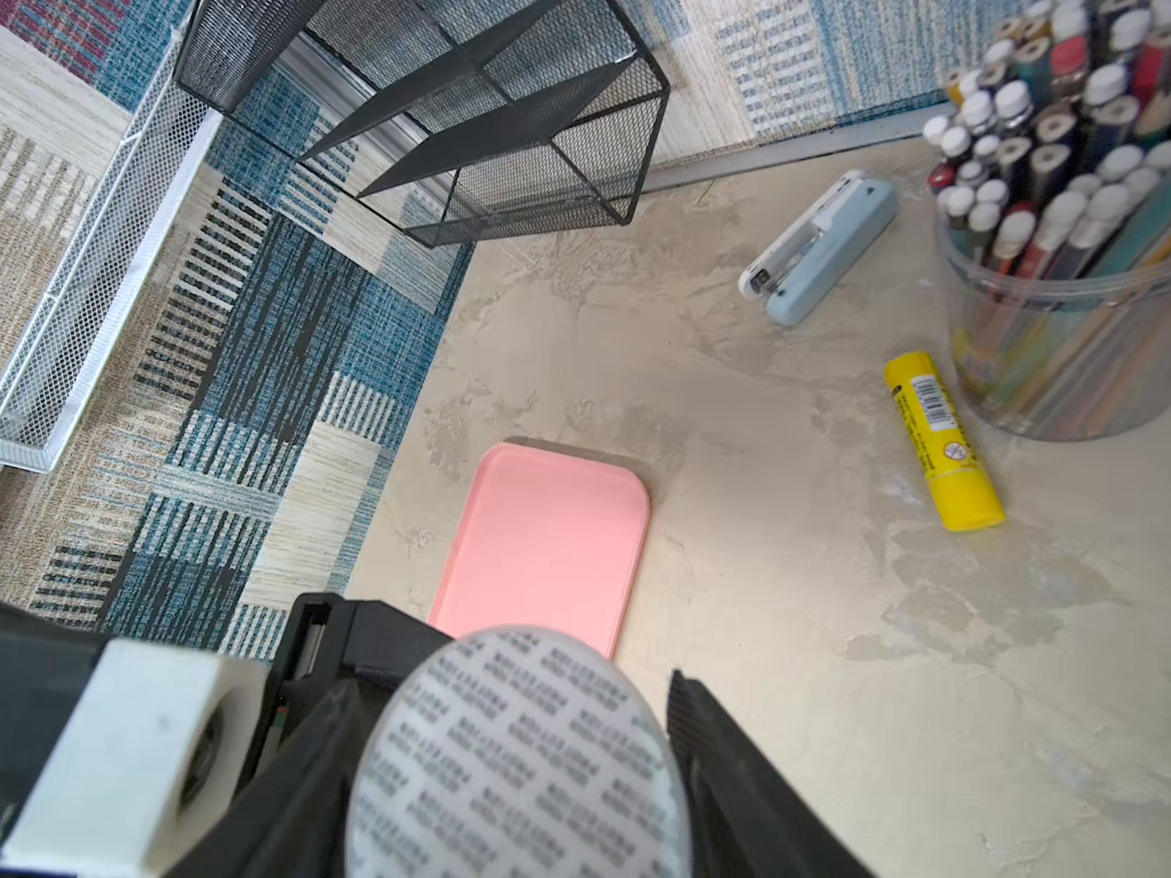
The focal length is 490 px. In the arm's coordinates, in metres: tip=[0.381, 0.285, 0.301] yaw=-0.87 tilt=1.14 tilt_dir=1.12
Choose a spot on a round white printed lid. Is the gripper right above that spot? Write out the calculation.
Round white printed lid: pixel (514, 768)
Spot straight below the gripper: (520, 715)
Offset right in the picture ≈ 0.018 m
Offset up in the picture ≈ -0.007 m
Picture right, in the arm's axes = (cos(yaw), sin(yaw)) = (cos(-0.87), sin(-0.87)) = (0.645, -0.764)
Picture up, in the arm's axes = (-sin(yaw), cos(yaw)) = (0.764, 0.645)
Move = offset right × picture right + offset up × picture up = 0.018 × (0.645, -0.764) + (-0.007) × (0.764, 0.645) = (0.006, -0.018) m
New position = tip + move = (0.381, 0.285) + (0.006, -0.018) = (0.387, 0.267) m
Length of the move = √(0.006² + (-0.018)²) = 0.019 m
Lined up (within 0.02 m)? 0.019 < 0.02, so yes
